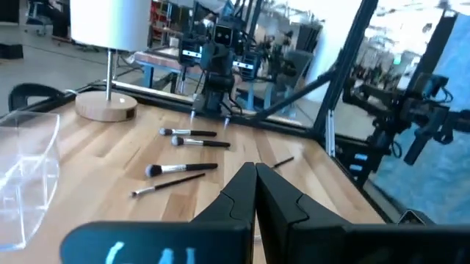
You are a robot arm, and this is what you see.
how much further forward from the fingertips to the silver ferrule located at column 169, row 169
Tell me briefly.

Approximately 29.6 centimetres.

On which side, left or right, of the fingers is the silver ferrule located at column 169, row 169? Tell me briefly.

Should be left.

